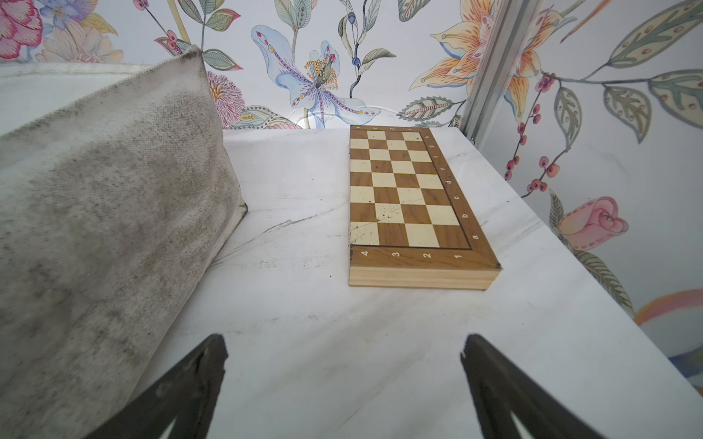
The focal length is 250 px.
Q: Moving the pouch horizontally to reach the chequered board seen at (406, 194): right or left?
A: Right
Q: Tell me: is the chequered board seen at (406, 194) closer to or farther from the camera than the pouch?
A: Farther
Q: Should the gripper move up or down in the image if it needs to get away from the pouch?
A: Down
